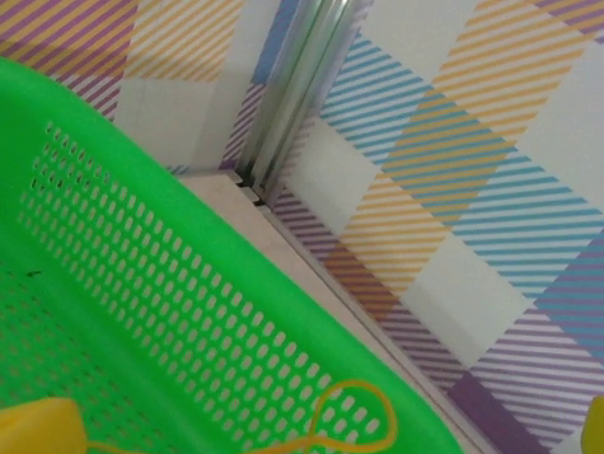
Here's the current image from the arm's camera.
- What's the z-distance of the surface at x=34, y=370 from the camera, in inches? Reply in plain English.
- Along the camera's viewing axis, the surface at x=34, y=370 is 10.1 in out.
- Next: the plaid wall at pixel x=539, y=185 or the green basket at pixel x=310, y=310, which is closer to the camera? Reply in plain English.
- Comparing the plaid wall at pixel x=539, y=185 with the green basket at pixel x=310, y=310, the nearer to the camera is the green basket.
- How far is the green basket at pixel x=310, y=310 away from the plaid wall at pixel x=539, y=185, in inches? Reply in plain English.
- The distance of the green basket at pixel x=310, y=310 from the plaid wall at pixel x=539, y=185 is about 9.0 in.
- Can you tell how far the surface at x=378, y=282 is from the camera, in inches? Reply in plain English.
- The camera sees the surface at x=378, y=282 at a depth of 18.9 in.
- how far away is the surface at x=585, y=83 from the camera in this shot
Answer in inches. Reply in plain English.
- The surface at x=585, y=83 sits 13.1 in from the camera.
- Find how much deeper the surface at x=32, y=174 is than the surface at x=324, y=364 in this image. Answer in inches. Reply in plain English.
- The surface at x=32, y=174 is more remote from the camera than the surface at x=324, y=364 by 2.9 in.
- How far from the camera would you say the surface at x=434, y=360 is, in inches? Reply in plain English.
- From the lens, the surface at x=434, y=360 is about 17.7 in away.
